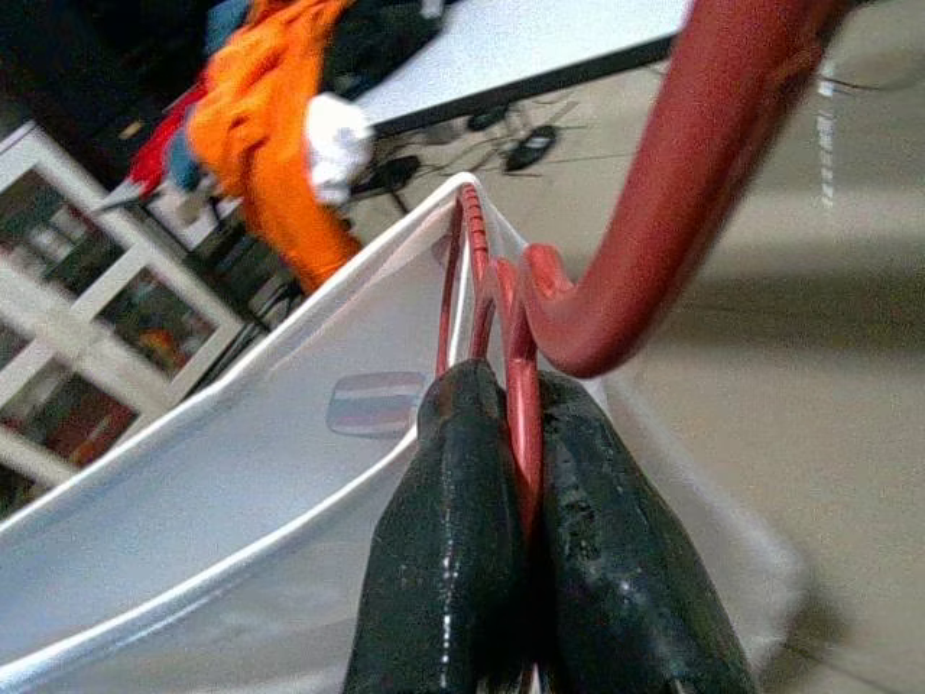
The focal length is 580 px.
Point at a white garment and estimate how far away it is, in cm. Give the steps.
Pixel: (338, 130)
Opposite edges: (307, 148), (372, 148)
Size in the image = 372 − 307 = 65 px
Real size ≈ 7.9 cm
Distance from the camera = focal length × real size ÷ size in the image = 580 × 7.9 ÷ 65 = 70.5 cm
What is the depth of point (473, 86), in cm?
54.2
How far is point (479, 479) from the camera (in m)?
0.063
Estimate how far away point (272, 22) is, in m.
0.723
